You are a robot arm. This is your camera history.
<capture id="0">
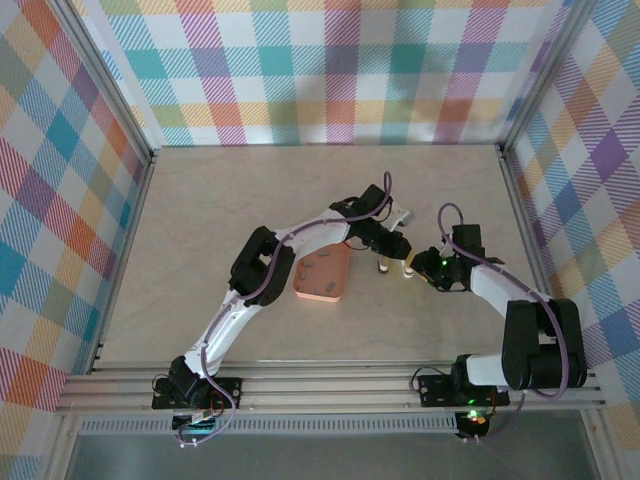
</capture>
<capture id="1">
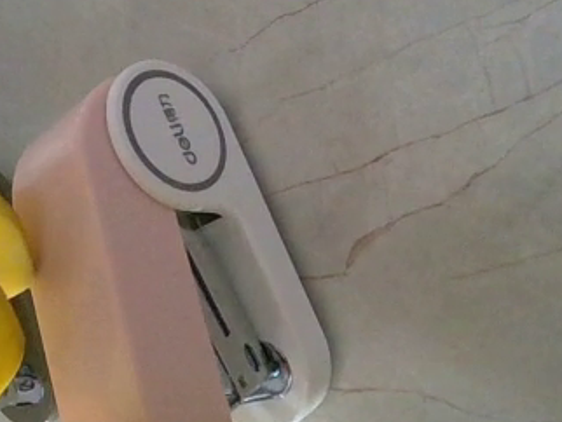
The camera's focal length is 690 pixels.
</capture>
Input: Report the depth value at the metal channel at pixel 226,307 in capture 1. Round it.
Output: 4 inches.
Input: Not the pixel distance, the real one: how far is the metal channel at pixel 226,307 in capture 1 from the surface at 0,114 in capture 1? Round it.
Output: 3 inches.
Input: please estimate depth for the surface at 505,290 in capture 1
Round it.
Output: 4 inches.
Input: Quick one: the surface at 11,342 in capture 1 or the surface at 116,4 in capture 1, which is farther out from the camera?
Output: The surface at 116,4 in capture 1.
